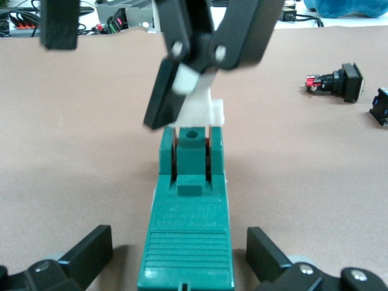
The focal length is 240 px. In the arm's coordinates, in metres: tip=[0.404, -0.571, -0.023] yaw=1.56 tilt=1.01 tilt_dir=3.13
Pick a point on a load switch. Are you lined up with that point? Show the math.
Load switch: at (188, 230)
Where the gripper would land if lowered straight down: (181, 237)
Gap right in the picture: about 0.008 m
Gap up in the picture: about -0.024 m (measured parallel to the ground, though from here the point appears above the landing spot)
Picture right, in the arm's axes = (cos(yaw), sin(yaw)) = (cos(1.56), sin(1.56)) = (0.011, 1.000)
Picture up, in the arm's axes = (-sin(yaw), cos(yaw)) = (-1.000, 0.011)
Move = gap right * picture right + gap up * picture up = 0.008 * (0.011, 1.000) + (-0.024) * (-1.000, 0.011) = (0.024, 0.008) m
Target = tip + move = (0.404, -0.571) + (0.024, 0.008) = (0.428, -0.563) m
Length of the move = sqrt(0.024^2 + 0.008^2) = 0.025 m
Lined up (within 0.02 m)? 0.025 >= 0.02, so no
